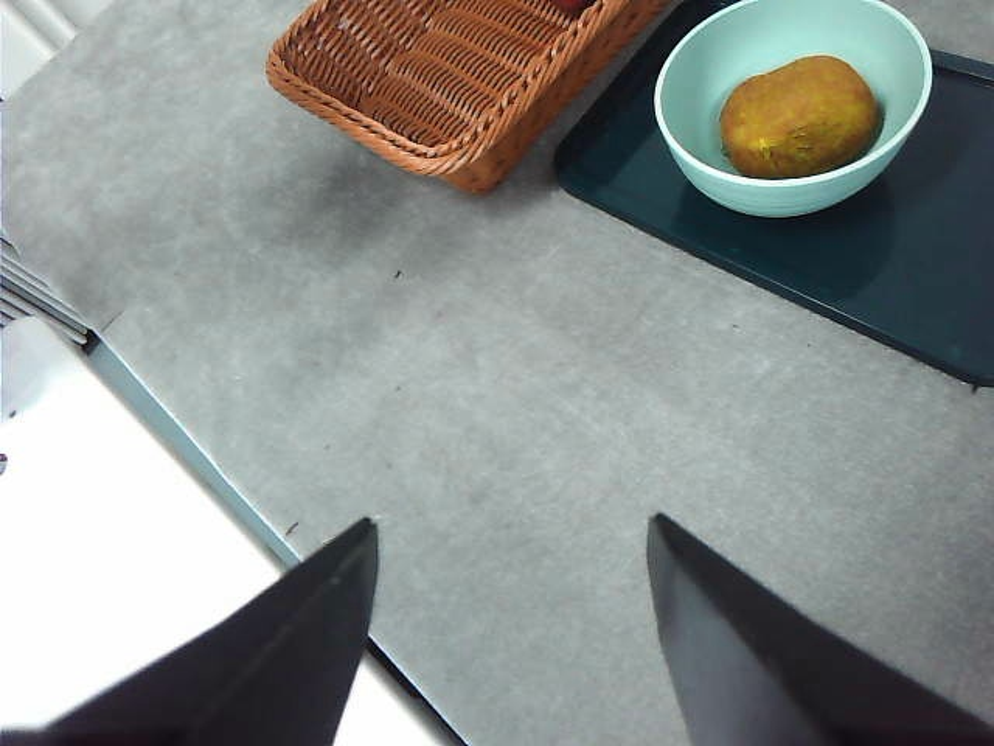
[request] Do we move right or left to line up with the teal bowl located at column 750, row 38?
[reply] Right for the teal bowl located at column 750, row 38.
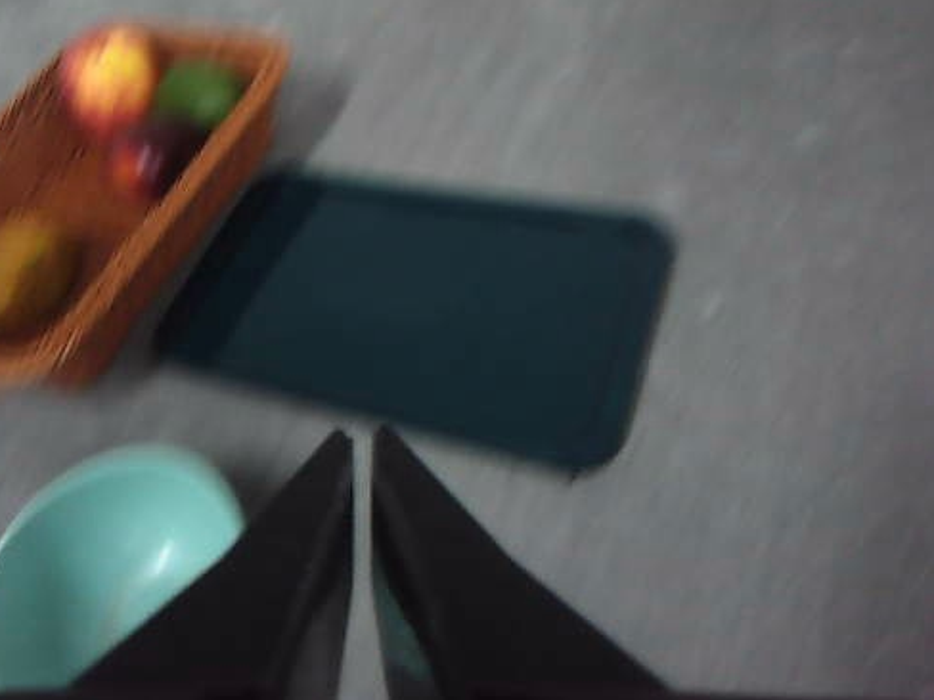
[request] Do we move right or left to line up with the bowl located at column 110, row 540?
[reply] Left for the bowl located at column 110, row 540.
